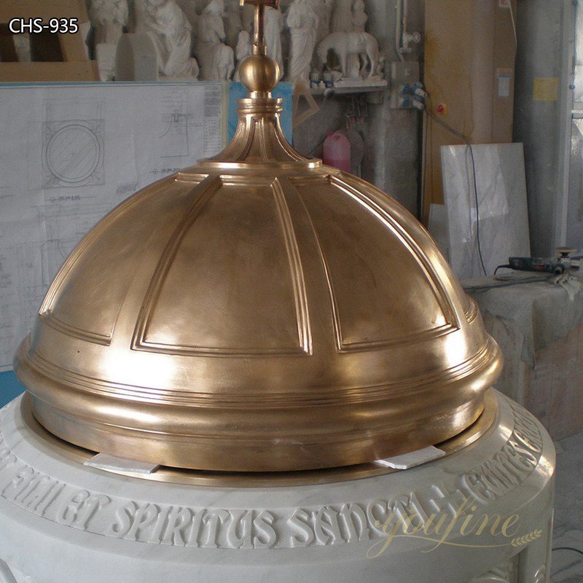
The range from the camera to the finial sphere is 7 ft.
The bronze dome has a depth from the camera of 6 ft.
